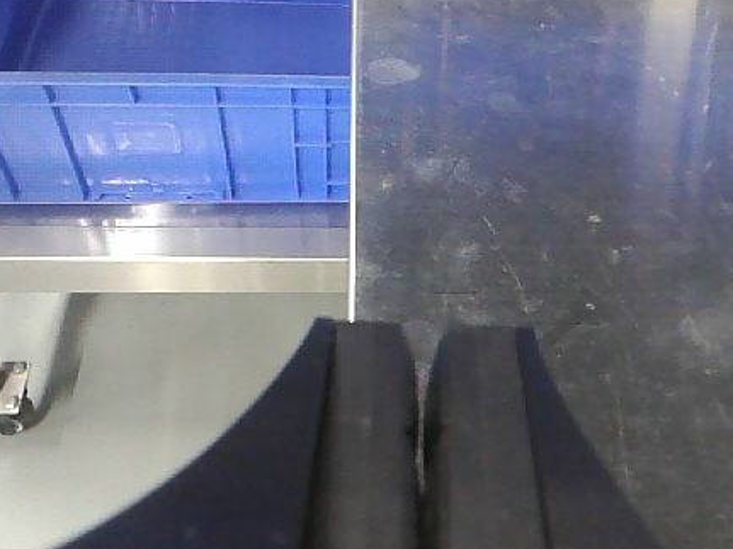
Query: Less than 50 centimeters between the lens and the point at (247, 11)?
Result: No.
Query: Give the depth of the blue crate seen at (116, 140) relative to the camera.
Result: 75.8 centimeters.
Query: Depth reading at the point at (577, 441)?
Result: 9.5 centimeters.
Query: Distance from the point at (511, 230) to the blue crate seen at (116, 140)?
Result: 52.9 centimeters.
